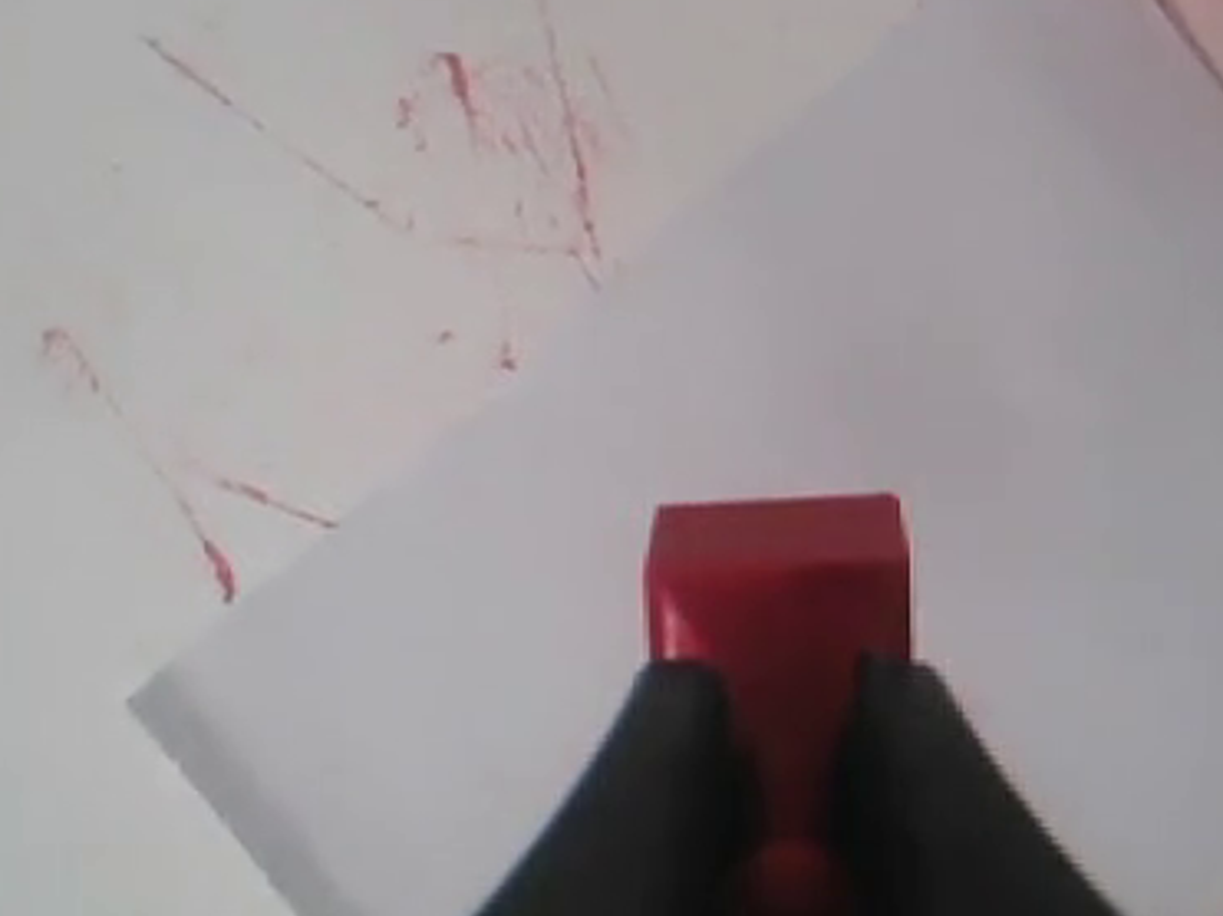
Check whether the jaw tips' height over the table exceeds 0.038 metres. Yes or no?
Yes.
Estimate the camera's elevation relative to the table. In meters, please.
It's 0.203 metres up.
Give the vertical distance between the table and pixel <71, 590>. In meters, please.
Its height is 0.000 metres.
